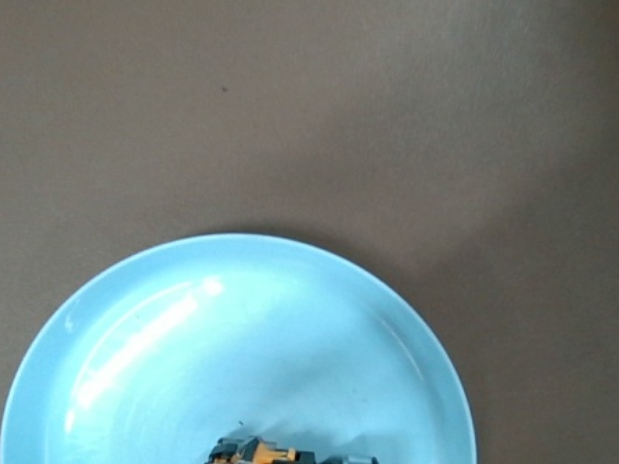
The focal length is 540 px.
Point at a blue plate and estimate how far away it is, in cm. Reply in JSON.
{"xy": [208, 338], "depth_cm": 21.4}
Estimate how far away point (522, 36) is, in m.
0.211
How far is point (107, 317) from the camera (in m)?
0.209
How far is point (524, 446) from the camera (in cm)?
23.1
